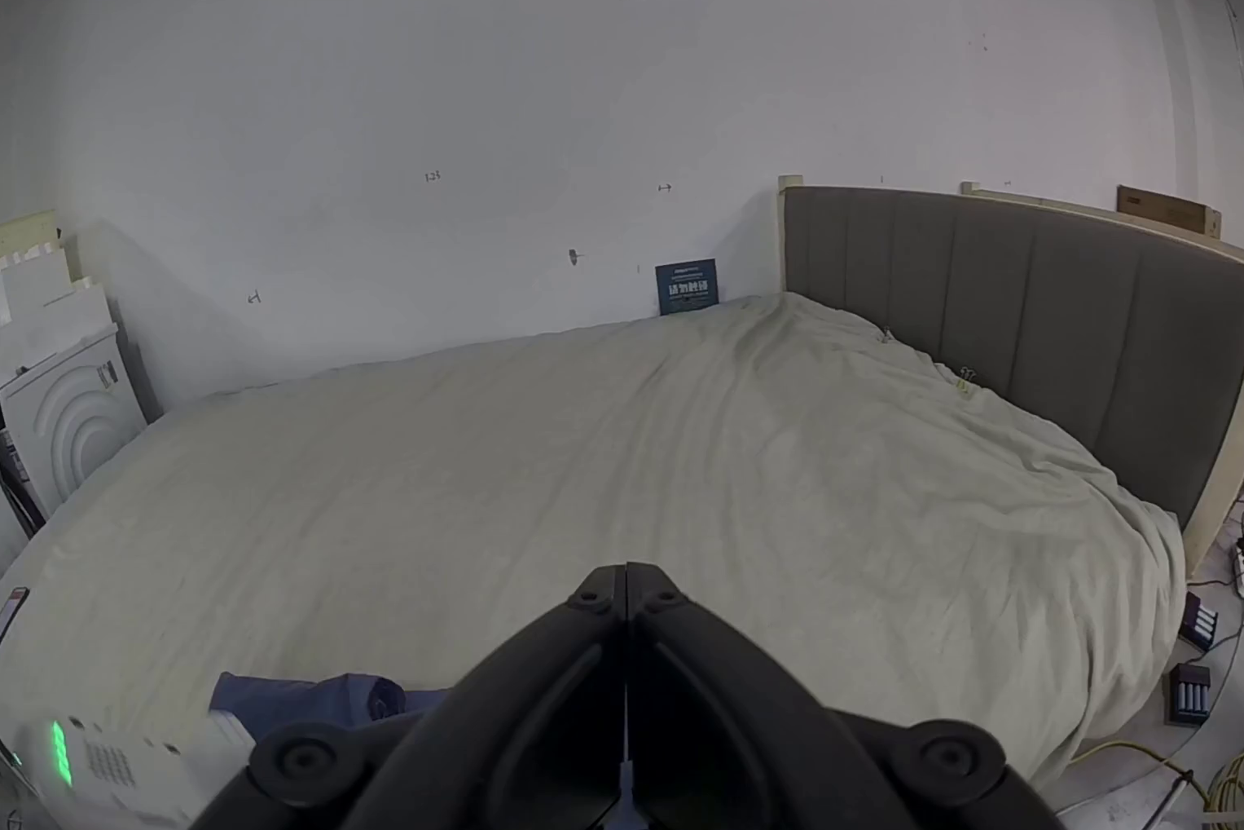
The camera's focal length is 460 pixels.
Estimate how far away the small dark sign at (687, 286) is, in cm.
135.7
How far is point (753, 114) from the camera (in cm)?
114.3
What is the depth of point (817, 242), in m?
1.02
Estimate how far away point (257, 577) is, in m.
0.42
